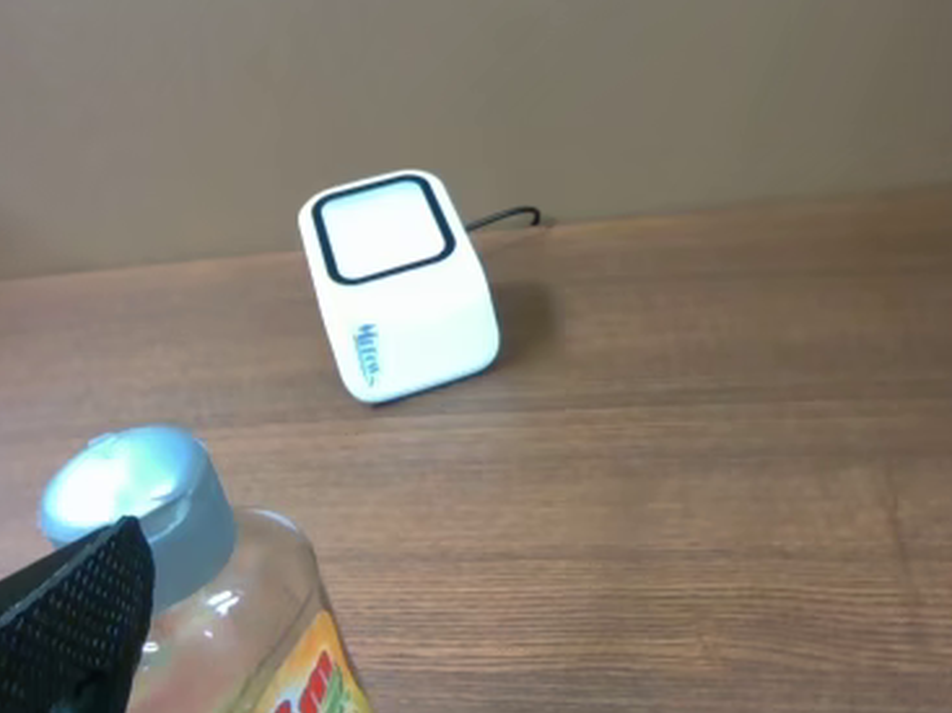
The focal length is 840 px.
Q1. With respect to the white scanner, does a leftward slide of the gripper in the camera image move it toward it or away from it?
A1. toward it

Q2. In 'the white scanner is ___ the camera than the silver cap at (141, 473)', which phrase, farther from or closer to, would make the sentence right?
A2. farther from

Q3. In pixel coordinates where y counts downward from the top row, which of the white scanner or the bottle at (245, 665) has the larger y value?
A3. the bottle

